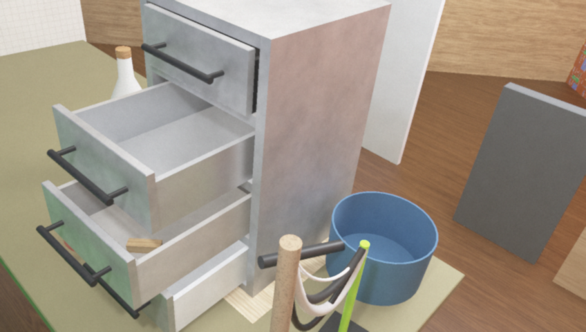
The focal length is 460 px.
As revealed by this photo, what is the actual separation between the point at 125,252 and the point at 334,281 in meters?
0.28

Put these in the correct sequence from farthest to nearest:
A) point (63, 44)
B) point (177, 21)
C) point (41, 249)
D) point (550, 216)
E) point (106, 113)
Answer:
1. point (550, 216)
2. point (63, 44)
3. point (41, 249)
4. point (106, 113)
5. point (177, 21)

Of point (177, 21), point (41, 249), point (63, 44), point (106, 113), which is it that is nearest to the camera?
point (177, 21)

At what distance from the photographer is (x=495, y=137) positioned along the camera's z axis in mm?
1895

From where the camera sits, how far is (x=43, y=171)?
108.9 cm

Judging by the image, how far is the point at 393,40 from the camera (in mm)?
2259

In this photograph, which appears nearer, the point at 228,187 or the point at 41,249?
the point at 228,187

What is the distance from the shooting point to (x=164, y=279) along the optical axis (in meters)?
0.67

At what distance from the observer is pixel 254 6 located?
26.68 inches

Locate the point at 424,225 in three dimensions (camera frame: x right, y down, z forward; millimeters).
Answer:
(261, 118, 921)

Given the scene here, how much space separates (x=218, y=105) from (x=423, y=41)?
169.8 centimetres

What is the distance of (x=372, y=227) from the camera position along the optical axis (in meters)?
1.01

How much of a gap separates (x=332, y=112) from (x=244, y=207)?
21.1 cm

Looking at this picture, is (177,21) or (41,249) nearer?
(177,21)

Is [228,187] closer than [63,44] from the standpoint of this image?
Yes

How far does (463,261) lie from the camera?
1.97m

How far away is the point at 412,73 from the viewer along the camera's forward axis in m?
2.26

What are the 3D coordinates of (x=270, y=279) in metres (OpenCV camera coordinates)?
(-0.042, 0.212, 0.871)

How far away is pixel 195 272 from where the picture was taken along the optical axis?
85.8 cm

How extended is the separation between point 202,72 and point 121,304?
386 millimetres

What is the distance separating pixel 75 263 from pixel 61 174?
1.732 ft

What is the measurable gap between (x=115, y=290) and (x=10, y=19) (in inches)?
51.31

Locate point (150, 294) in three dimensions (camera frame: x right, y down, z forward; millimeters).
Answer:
(-201, 182, 658)
